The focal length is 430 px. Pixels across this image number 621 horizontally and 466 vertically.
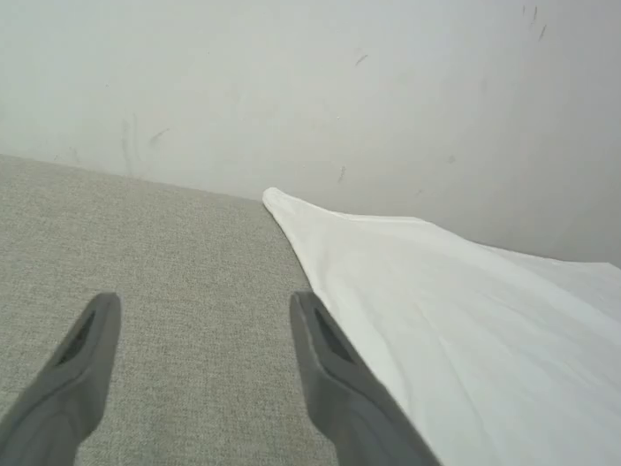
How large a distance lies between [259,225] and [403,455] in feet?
0.88

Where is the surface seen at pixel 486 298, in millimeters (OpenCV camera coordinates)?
(117, 45, 324)

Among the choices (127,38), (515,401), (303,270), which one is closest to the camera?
(515,401)

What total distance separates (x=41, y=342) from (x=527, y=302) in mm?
317

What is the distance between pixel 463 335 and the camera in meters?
0.27

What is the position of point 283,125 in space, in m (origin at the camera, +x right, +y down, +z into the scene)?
(-0.031, -0.121, 0.496)

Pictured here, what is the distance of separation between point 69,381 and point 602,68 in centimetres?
62.6

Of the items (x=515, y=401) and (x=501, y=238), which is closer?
(x=515, y=401)

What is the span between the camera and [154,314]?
0.674ft

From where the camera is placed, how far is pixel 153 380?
0.17 metres

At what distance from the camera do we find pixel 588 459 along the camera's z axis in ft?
0.73

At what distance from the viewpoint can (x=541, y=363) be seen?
0.27 metres

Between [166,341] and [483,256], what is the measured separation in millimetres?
275

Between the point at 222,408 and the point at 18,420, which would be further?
the point at 222,408

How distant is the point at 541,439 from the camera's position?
0.728ft

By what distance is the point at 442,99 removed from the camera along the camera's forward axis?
52.0 cm

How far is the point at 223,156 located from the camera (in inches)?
19.72

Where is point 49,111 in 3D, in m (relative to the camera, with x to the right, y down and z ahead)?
(-0.283, -0.134, 0.433)

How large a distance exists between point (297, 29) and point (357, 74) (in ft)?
0.27

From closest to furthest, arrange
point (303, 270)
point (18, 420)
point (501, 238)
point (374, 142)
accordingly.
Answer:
point (18, 420) → point (303, 270) → point (374, 142) → point (501, 238)

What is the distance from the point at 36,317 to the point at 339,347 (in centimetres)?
15.9

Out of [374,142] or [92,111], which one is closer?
[92,111]

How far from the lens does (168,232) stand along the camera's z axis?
274 mm
